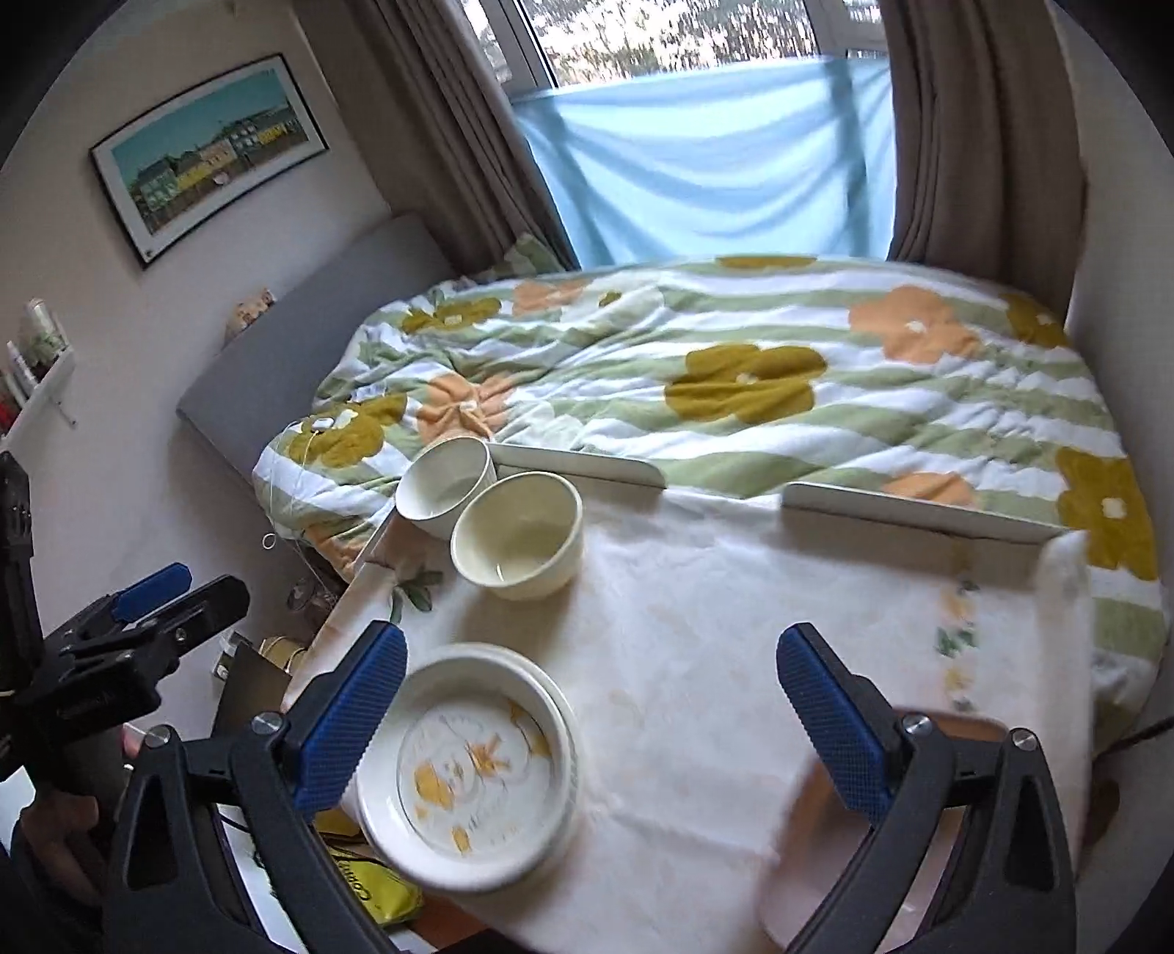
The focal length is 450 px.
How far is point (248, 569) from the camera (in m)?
1.08
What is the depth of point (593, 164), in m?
1.22
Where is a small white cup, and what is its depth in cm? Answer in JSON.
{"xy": [450, 472], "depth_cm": 50.7}
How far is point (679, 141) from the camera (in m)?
1.06
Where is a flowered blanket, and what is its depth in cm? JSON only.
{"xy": [748, 376], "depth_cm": 76.0}
